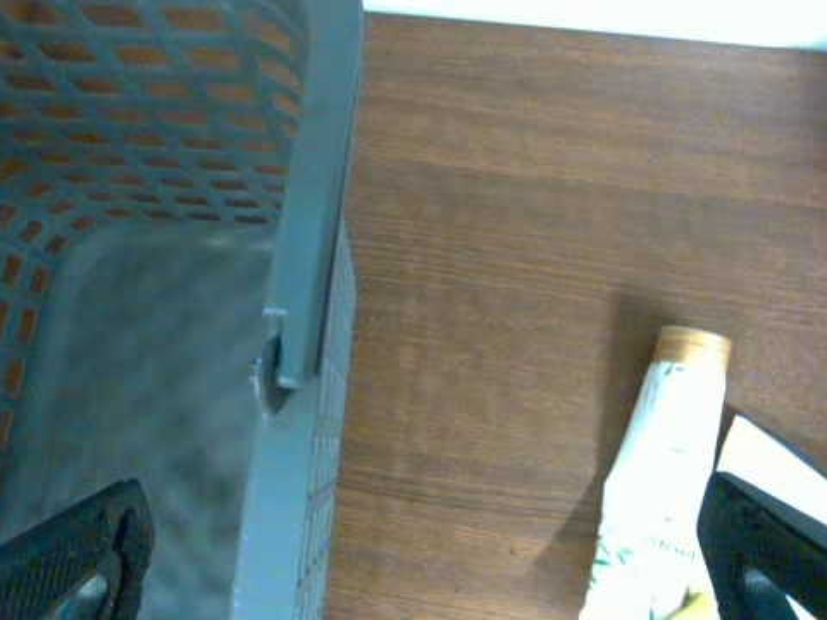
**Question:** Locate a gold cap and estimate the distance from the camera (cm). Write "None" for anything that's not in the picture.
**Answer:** (x=693, y=347), 38.6 centimetres

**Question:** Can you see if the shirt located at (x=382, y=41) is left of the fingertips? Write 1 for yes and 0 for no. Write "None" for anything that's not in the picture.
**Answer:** None

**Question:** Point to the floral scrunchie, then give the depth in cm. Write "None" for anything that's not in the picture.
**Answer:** None

